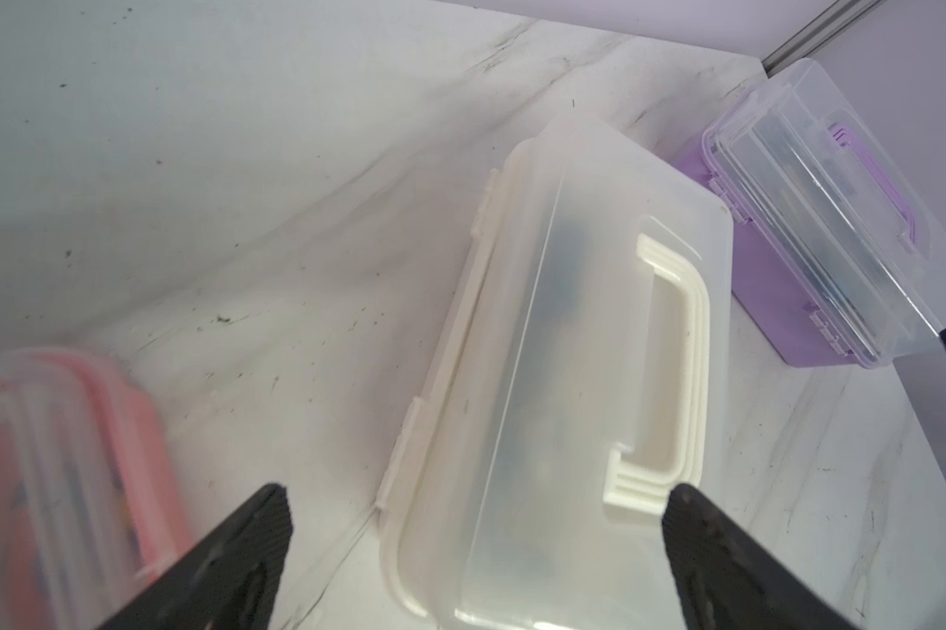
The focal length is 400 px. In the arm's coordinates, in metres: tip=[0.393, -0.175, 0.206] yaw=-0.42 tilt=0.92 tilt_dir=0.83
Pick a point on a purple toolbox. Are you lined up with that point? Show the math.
Purple toolbox: at (820, 224)
Where the gripper would land if it went straight down: (375, 474)
Offset right in the image: about 0.365 m
Offset up in the image: about 0.190 m
Image right, in the arm's axes = (cos(yaw), sin(yaw)) = (cos(-0.42), sin(-0.42)) = (0.913, -0.408)
Image up, in the arm's axes = (-sin(yaw), cos(yaw)) = (0.408, 0.913)
Move = offset right * image right + offset up * image up = 0.365 * (0.913, -0.408) + 0.190 * (0.408, 0.913) = (0.411, 0.025) m
New position = tip + move = (0.393, -0.175) + (0.411, 0.025) = (0.804, -0.150) m
Distance to move = sqrt(0.411^2 + 0.025^2) = 0.412 m
Lined up (within 0.02 m)? 0.412 >= 0.02, so no
